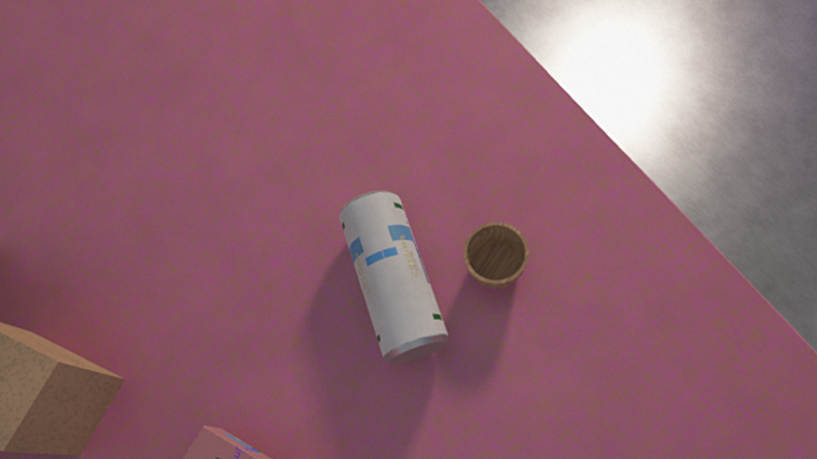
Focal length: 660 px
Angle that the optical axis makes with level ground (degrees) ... 68
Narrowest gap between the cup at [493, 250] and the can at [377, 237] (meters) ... 0.032
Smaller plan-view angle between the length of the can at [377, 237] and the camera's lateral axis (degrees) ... 72
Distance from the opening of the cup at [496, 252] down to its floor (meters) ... 0.034
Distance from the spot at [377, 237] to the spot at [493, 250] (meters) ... 0.104
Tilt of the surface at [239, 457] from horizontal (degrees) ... 1
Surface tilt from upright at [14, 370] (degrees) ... 90
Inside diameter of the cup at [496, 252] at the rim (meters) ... 0.046
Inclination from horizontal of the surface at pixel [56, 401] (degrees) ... 90
